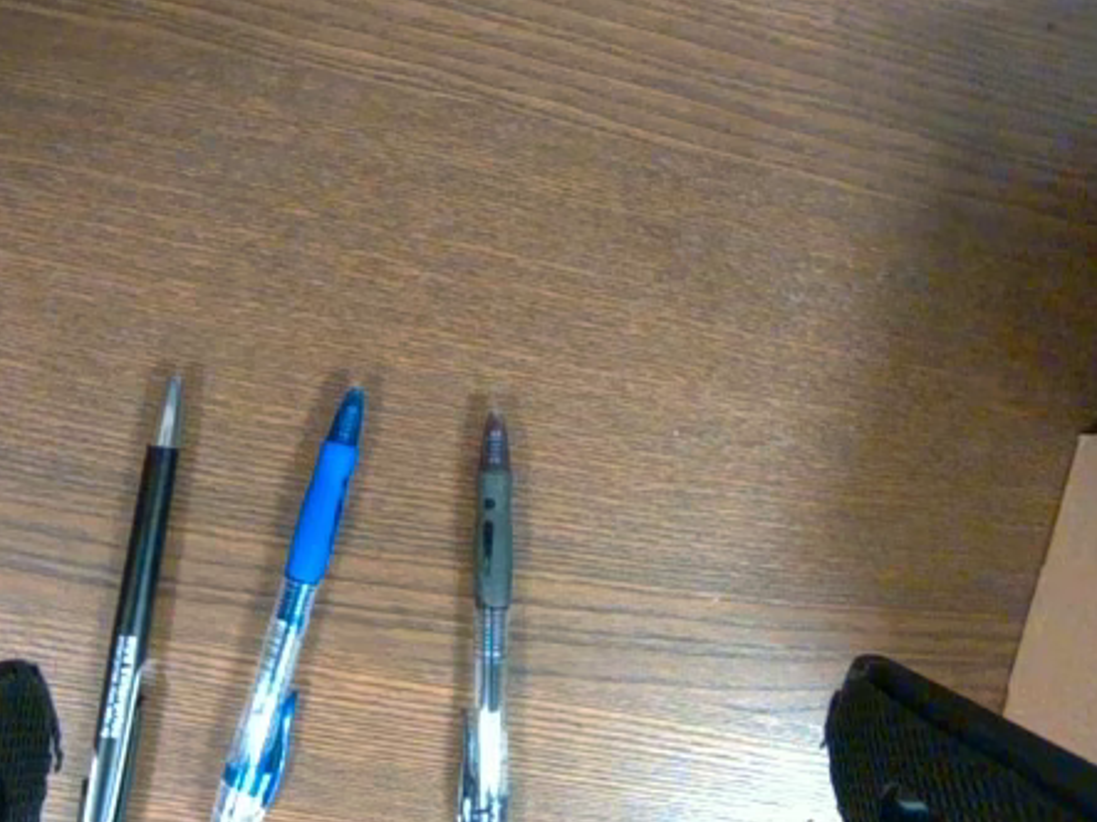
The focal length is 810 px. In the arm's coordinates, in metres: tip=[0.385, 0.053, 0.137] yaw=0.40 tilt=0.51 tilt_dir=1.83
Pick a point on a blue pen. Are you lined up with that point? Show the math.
Blue pen: pixel (258, 753)
Where the gripper would land: (413, 553)
Gap right in the picture ≈ -0.043 m
Gap up in the picture ≈ -0.056 m
Picture right, in the arm's axes = (cos(yaw), sin(yaw)) = (cos(0.40), sin(0.40)) = (0.921, 0.389)
Picture up, in the arm's axes = (-sin(yaw), cos(yaw)) = (-0.389, 0.921)
Move = gap right * picture right + gap up * picture up = -0.043 * (0.921, 0.389) + (-0.056) * (-0.389, 0.921) = (-0.018, -0.068) m
Target = tip + move = (0.385, 0.053) + (-0.018, -0.068) = (0.367, -0.015) m
Length of the move = sqrt((-0.018)^2 + (-0.068)^2) = 0.070 m
Lined up (within 0.02 m)? 0.070 >= 0.02, so no
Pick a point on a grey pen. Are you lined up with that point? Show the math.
Grey pen: pixel (484, 776)
Where the gripper would land: (413, 553)
Gap right in the picture ≈ 0.022 m
Gap up in the picture ≈ -0.064 m
Picture right, in the arm's axes = (cos(yaw), sin(yaw)) = (cos(0.40), sin(0.40)) = (0.921, 0.389)
Picture up, in the arm's axes = (-sin(yaw), cos(yaw)) = (-0.389, 0.921)
Move = gap right * picture right + gap up * picture up = 0.022 * (0.921, 0.389) + (-0.064) * (-0.389, 0.921) = (0.045, -0.050) m
Target = tip + move = (0.385, 0.053) + (0.045, -0.050) = (0.430, 0.003) m
Length of the move = sqrt(0.045^2 + (-0.050)^2) = 0.067 m
Lined up (within 0.02 m)? 0.067 >= 0.02, so no
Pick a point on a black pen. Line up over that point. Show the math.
Black pen: pixel (120, 721)
Where the gripper would land: (413, 553)
Gap right in the picture ≈ -0.081 m
Gap up in the picture ≈ -0.045 m
Picture right, in the arm's axes = (cos(yaw), sin(yaw)) = (cos(0.40), sin(0.40)) = (0.921, 0.389)
Picture up, in the arm's axes = (-sin(yaw), cos(yaw)) = (-0.389, 0.921)
Move = gap right * picture right + gap up * picture up = -0.081 * (0.921, 0.389) + (-0.045) * (-0.389, 0.921) = (-0.057, -0.073) m
Target = tip + move = (0.385, 0.053) + (-0.057, -0.073) = (0.328, -0.020) m
Length of the move = sqrt((-0.057)^2 + (-0.073)^2) = 0.093 m
Lined up to begin with (within 0.02 m)? 0.093 >= 0.02, so no
